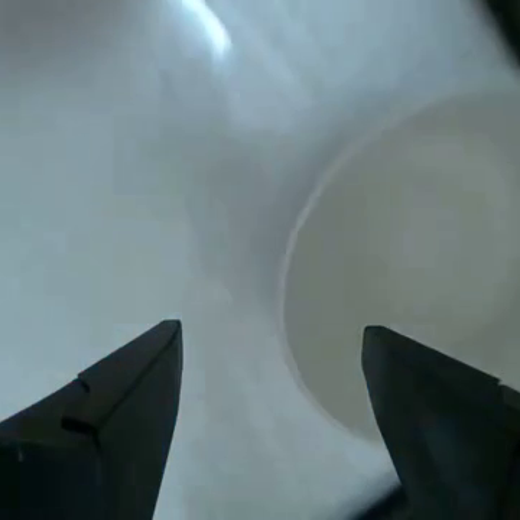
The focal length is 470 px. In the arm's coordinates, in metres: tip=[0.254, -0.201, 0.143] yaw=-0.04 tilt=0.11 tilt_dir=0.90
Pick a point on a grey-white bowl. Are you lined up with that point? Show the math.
Grey-white bowl: pixel (475, 289)
Going straight down, the gripper lands at: (232, 225)
Offset right in the picture ≈ 0.123 m
Offset up in the picture ≈ -0.030 m
Picture right, in the arm's axes = (cos(yaw), sin(yaw)) = (cos(-0.04), sin(-0.04)) = (0.999, -0.040)
Picture up, in the arm's axes = (-sin(yaw), cos(yaw)) = (0.040, 0.999)
Move = offset right × picture right + offset up × picture up = 0.123 × (0.999, -0.040) + (-0.030) × (0.040, 0.999) = (0.122, -0.035) m
New position = tip + move = (0.254, -0.201) + (0.122, -0.035) = (0.376, -0.236) m
Length of the move = √(0.122² + (-0.035)²) = 0.127 m
Lined up (within 0.02 m)? 0.127 ≥ 0.02, so no
